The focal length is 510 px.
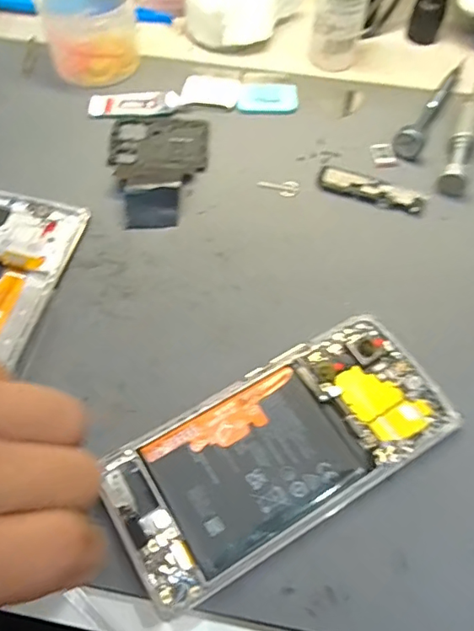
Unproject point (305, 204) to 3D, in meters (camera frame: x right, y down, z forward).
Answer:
(0.041, -0.067, 0.313)

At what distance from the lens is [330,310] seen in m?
0.268

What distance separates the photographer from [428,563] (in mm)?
211

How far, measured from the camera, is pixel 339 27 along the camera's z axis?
1.176 feet

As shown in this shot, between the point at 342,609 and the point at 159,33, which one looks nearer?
the point at 342,609

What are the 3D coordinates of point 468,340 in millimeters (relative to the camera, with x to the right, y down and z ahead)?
(119, 13, 265)

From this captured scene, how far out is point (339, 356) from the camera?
0.252 meters

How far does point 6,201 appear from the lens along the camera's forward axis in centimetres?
30.1

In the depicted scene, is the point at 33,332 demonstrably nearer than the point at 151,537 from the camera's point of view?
No

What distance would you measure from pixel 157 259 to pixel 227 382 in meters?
0.086

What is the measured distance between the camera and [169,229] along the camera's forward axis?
0.978 feet

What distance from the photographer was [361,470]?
224 millimetres

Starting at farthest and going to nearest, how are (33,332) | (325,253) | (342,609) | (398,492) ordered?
1. (325,253)
2. (33,332)
3. (398,492)
4. (342,609)

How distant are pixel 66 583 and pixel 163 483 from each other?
0.093 m

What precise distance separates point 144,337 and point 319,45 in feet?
0.843

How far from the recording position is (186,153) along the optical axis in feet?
1.073

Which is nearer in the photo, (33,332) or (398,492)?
(398,492)

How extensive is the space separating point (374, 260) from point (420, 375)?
72 millimetres

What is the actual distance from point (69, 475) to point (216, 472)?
3.77 inches

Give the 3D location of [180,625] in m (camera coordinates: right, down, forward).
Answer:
(-0.025, 0.138, 0.218)

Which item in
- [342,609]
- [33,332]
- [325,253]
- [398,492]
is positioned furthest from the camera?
[325,253]

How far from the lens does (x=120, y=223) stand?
0.982ft

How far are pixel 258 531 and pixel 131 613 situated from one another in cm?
7.2
